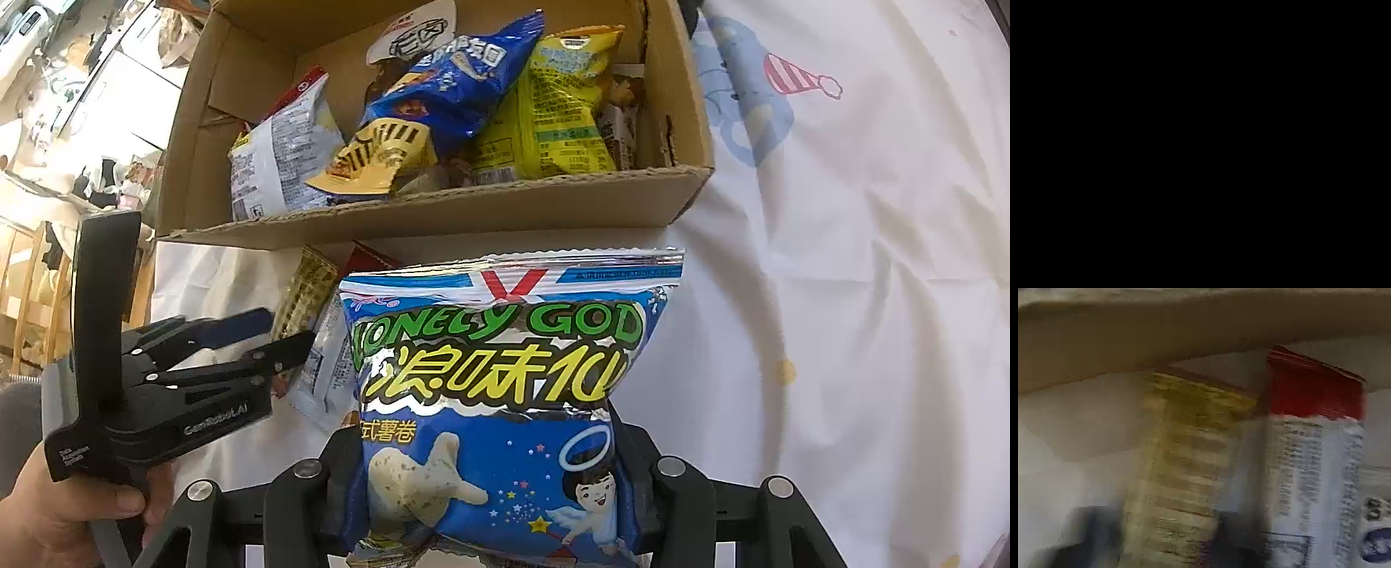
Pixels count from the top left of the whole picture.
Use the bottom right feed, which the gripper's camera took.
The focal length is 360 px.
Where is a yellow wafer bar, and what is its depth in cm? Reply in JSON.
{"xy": [1179, 497], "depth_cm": 11.4}
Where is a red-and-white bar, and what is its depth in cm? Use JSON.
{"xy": [1313, 476], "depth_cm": 11.2}
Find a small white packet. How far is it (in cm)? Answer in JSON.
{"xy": [1390, 544], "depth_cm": 10.8}
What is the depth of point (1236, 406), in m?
0.122
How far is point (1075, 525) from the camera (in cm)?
11.5
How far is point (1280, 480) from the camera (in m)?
0.114
